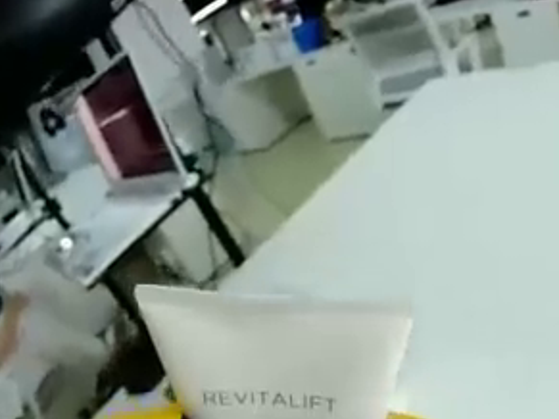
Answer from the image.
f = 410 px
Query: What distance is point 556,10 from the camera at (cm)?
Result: 156.3 cm
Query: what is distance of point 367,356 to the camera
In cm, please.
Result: 7.8 cm
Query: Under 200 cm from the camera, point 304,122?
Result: no
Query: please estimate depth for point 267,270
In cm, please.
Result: 57.7 cm
